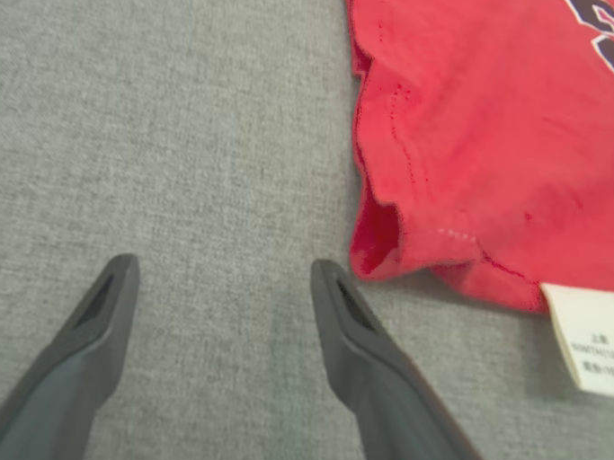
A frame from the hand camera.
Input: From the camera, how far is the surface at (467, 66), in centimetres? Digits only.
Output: 17.6
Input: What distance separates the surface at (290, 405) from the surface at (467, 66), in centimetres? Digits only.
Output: 13.9
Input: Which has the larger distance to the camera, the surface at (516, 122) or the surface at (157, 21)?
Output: surface at (516, 122)
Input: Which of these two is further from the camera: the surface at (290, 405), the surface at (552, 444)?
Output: surface at (552, 444)
